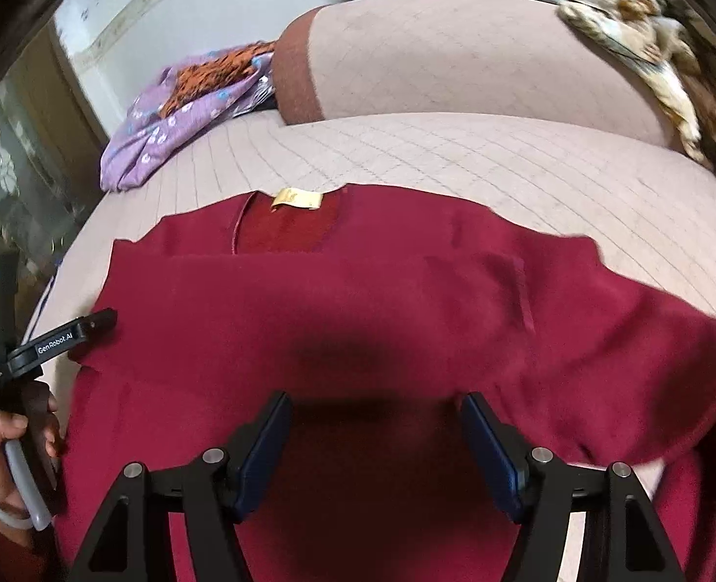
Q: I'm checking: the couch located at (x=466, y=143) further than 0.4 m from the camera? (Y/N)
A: N
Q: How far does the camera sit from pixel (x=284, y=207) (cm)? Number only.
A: 25.3
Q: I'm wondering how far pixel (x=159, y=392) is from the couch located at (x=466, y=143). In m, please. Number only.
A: 0.361
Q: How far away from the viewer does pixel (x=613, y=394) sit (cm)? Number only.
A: 9.4
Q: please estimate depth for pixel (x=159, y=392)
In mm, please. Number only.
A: 167
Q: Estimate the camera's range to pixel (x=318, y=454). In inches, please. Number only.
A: 5.1
